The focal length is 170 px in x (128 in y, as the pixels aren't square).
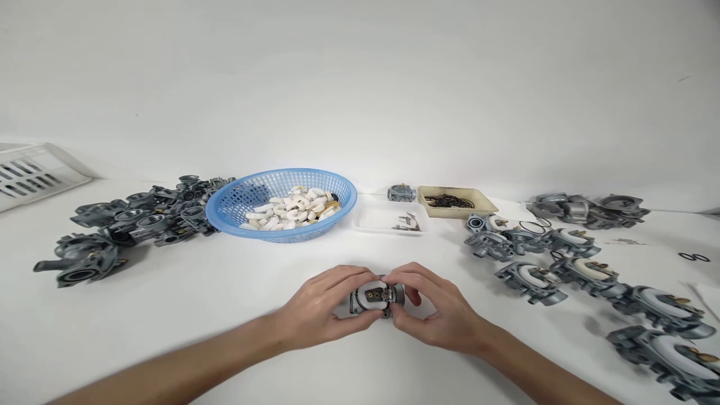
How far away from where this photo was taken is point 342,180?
1.374 feet

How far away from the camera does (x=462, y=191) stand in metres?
0.508

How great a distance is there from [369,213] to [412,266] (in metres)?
0.245

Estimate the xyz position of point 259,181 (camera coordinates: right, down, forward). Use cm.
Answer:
(-24.7, -6.5, 43.3)

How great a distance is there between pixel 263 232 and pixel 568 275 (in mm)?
536

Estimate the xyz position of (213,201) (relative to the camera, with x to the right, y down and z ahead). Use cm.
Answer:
(-26.8, -0.1, 32.2)

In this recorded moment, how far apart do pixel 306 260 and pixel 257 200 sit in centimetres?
24.4

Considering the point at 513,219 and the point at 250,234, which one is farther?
the point at 513,219

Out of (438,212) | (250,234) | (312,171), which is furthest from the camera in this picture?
(312,171)

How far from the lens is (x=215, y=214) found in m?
0.304

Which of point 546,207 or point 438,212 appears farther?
point 546,207

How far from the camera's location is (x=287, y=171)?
1.520 feet

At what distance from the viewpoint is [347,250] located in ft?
1.141

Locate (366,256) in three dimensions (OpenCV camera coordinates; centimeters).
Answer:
(1.5, 14.2, 34.0)

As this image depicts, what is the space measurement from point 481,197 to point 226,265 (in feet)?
2.056

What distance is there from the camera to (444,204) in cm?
49.6

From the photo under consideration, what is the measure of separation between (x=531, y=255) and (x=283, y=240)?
517 mm

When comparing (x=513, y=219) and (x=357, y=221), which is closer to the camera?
(x=357, y=221)

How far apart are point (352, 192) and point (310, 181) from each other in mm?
163

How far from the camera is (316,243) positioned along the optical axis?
36.1cm

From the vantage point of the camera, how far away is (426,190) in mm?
500

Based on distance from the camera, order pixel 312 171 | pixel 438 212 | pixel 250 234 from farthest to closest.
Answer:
pixel 312 171 → pixel 438 212 → pixel 250 234

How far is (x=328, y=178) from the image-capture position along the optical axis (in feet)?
1.497
